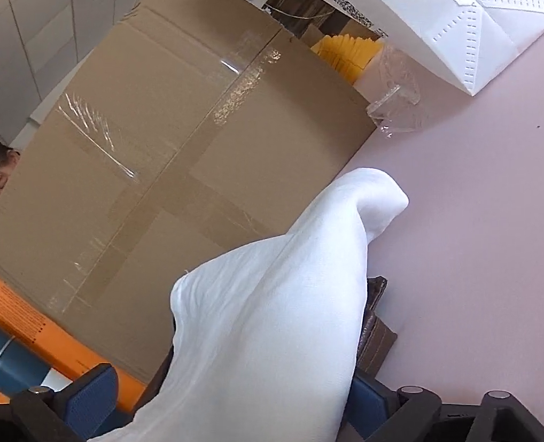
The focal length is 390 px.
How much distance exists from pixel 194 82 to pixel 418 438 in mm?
386

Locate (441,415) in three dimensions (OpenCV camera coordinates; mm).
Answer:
(43, 45, 83)

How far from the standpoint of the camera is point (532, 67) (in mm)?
216

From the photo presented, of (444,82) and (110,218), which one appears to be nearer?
(444,82)

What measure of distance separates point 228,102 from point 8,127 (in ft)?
13.199

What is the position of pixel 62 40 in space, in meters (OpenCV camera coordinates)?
(-1.937, -1.831, 3.219)

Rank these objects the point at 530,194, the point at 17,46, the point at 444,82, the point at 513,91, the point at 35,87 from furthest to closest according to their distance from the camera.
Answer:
1. the point at 35,87
2. the point at 17,46
3. the point at 444,82
4. the point at 513,91
5. the point at 530,194

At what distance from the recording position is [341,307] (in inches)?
5.18

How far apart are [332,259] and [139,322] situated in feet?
1.129

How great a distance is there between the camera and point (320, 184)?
434mm

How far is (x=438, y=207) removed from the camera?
22.4cm

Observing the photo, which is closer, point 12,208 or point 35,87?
point 12,208

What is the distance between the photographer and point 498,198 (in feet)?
0.592

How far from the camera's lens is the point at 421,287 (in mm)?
190

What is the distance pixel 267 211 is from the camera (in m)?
0.428

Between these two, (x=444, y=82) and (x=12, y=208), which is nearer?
(x=444, y=82)

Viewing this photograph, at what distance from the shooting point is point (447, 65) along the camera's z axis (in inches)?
9.92

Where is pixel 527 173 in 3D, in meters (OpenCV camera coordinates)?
(0.130, -0.028, 0.172)

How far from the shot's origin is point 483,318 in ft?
0.464

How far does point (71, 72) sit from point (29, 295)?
4.348 meters

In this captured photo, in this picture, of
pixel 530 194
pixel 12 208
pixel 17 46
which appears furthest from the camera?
pixel 17 46

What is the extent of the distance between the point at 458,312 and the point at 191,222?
0.311 metres
